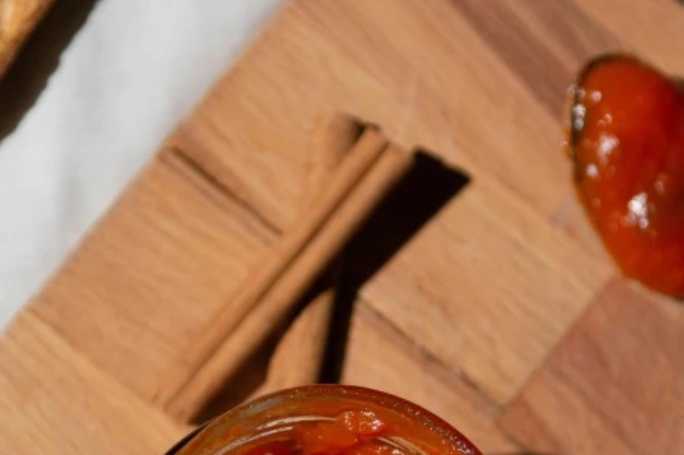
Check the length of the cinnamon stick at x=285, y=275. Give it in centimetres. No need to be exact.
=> 7 cm
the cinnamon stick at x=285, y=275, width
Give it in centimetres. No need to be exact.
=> 1 cm
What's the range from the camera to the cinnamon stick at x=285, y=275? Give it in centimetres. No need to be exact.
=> 37 cm
